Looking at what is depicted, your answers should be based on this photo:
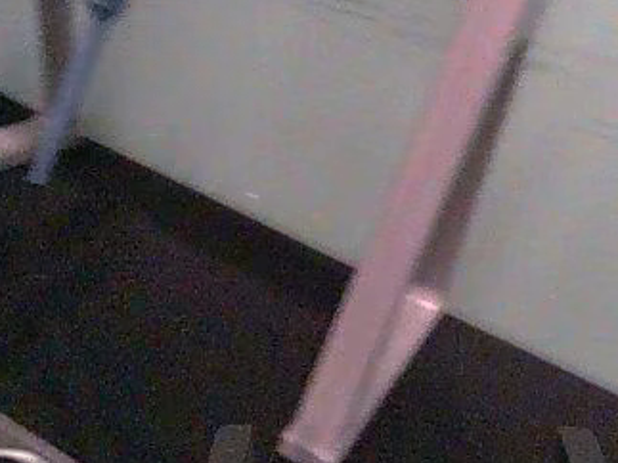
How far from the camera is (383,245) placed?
30.9cm

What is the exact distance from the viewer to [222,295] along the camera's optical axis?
43.2cm

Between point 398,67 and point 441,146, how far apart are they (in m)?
0.164

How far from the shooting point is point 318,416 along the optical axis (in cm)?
33.3

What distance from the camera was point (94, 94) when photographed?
1.797 ft

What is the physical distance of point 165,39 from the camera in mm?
508

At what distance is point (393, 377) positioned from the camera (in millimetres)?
391

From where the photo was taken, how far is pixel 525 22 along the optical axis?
0.963 ft

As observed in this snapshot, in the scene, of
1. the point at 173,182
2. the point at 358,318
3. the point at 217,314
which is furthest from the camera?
the point at 173,182

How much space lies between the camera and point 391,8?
1.428 ft

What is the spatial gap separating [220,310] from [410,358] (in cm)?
10.9

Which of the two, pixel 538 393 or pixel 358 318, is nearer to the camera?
pixel 358 318

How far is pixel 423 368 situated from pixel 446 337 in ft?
0.122

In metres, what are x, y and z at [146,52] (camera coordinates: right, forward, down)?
(-0.110, 0.519, -0.122)

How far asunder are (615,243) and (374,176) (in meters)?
0.151

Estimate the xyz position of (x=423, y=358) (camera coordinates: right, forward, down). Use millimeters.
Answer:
(66, 428, 73)

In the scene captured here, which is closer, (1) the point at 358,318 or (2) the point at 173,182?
(1) the point at 358,318

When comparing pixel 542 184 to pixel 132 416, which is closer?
pixel 132 416

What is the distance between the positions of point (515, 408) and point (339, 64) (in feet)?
0.747

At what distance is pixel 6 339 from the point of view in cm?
36.2

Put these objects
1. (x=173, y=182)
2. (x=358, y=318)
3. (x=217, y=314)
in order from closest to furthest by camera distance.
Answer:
(x=358, y=318) < (x=217, y=314) < (x=173, y=182)

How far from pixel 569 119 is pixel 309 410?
0.708 ft

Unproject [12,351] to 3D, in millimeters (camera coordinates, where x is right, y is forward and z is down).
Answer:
(-135, 357, 55)
